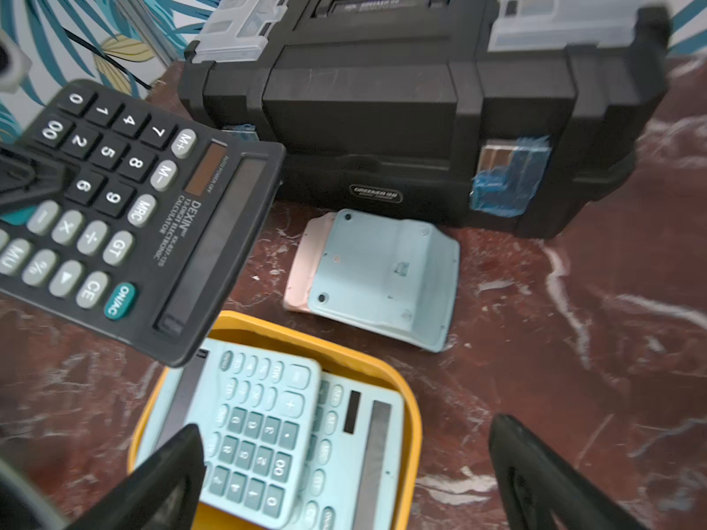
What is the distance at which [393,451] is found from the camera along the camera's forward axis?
0.808ft

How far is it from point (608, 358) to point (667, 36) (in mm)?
229

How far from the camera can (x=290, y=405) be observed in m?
0.258

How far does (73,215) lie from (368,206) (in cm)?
27.2

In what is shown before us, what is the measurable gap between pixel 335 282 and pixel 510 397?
0.191 m

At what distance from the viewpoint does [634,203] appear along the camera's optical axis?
0.323 meters

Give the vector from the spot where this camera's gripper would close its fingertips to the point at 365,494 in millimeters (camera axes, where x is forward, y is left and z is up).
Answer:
(148, -11, -124)

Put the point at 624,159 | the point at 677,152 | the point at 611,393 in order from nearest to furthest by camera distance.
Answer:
the point at 624,159 → the point at 611,393 → the point at 677,152

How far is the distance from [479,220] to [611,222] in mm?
140

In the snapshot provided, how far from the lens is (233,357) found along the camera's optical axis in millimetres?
289

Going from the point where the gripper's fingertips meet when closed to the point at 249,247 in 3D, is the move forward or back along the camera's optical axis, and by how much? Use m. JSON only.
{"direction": "forward", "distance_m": 0.053}

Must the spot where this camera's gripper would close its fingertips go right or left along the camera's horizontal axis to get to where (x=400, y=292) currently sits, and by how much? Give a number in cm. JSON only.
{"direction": "right", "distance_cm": 4.7}

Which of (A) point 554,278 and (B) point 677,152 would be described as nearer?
(A) point 554,278

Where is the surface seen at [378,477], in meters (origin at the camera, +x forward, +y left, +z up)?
(0.245, -0.019, -0.160)

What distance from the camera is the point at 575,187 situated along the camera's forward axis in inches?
8.96

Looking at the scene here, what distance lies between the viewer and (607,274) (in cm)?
30.2

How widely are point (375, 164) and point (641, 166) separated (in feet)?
0.999

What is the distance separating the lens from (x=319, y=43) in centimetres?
25.3

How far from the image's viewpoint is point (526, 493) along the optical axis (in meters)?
0.083

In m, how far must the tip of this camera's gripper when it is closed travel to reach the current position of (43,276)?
0.157

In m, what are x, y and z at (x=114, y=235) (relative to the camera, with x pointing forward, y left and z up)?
(0.147, 0.121, 0.014)

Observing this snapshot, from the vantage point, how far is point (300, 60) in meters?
0.253

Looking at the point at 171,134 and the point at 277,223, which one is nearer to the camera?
the point at 171,134

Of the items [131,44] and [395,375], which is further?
[131,44]

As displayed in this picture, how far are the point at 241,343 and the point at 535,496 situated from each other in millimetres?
295

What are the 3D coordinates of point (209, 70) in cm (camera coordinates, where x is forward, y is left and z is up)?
(27.7, 13.8, 17.2)

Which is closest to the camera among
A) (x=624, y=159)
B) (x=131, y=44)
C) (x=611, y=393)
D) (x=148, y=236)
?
(x=148, y=236)
